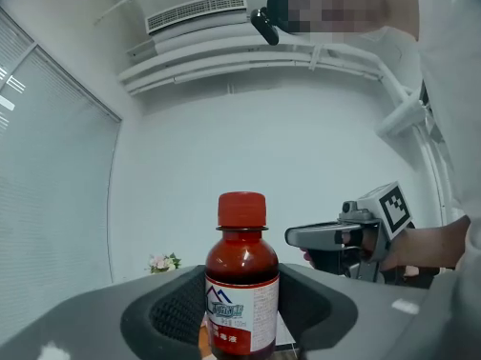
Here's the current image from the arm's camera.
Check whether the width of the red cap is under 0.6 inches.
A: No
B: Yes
A: No
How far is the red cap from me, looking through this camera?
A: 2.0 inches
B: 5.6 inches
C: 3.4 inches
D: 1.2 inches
C: 3.4 inches
